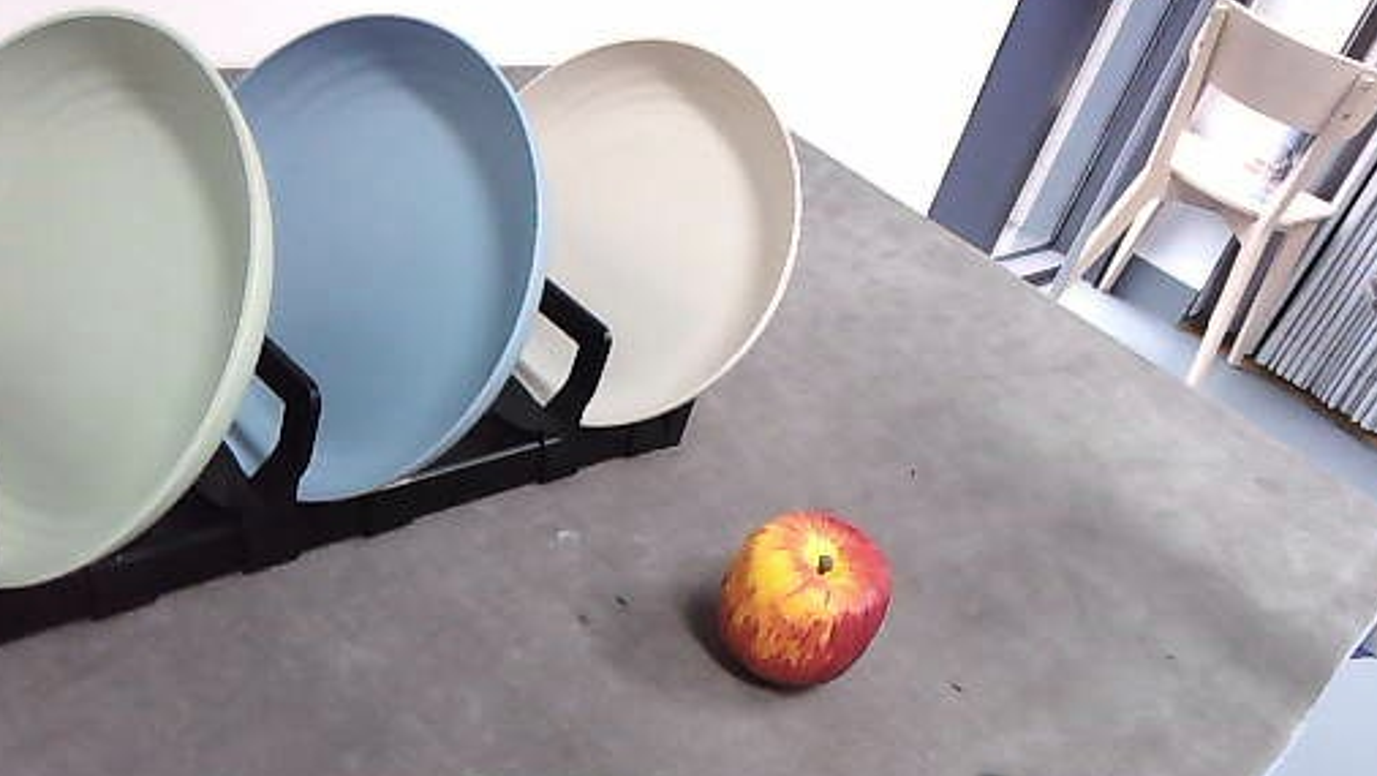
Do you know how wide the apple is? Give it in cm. 6.8 centimeters
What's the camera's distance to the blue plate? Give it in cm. 52.3 centimeters
